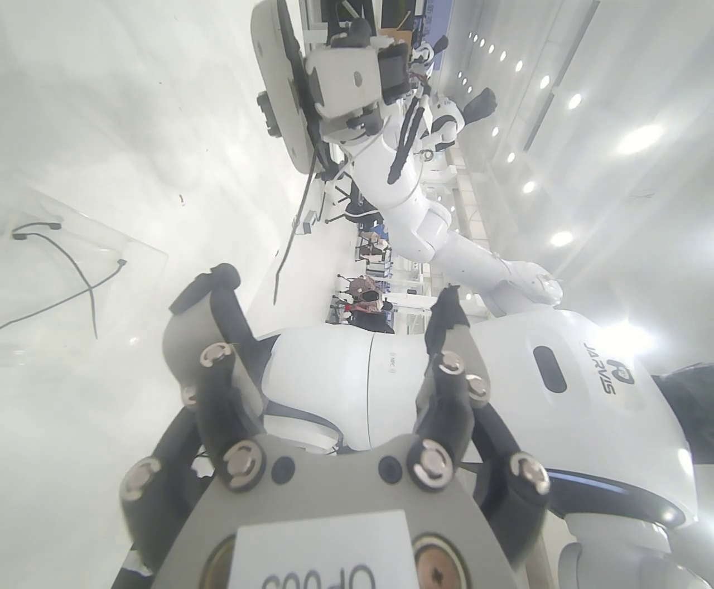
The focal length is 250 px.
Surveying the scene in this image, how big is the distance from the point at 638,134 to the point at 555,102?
5.168ft

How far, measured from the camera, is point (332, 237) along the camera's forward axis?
362.4 centimetres

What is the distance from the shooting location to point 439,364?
0.085 m

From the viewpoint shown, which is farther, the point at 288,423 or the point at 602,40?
the point at 602,40

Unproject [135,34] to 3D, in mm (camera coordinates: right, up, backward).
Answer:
(-176, 218, -210)

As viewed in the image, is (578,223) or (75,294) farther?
(578,223)

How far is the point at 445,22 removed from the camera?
14.170 ft

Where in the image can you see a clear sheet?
(140, 251)

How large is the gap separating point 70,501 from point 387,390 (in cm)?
35.9

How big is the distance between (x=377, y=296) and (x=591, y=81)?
4.395 meters

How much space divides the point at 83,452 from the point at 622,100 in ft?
18.397

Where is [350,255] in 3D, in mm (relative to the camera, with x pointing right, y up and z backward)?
(139, 739, -4902)

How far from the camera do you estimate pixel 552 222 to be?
4191 millimetres

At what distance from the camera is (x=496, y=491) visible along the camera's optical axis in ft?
0.211

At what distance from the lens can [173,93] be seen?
251mm

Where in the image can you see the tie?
(291,237)

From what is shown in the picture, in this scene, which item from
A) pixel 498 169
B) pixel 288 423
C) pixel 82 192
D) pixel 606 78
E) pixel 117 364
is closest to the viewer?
pixel 82 192

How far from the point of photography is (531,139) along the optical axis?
15.054 feet

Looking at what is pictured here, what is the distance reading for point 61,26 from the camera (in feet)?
0.542
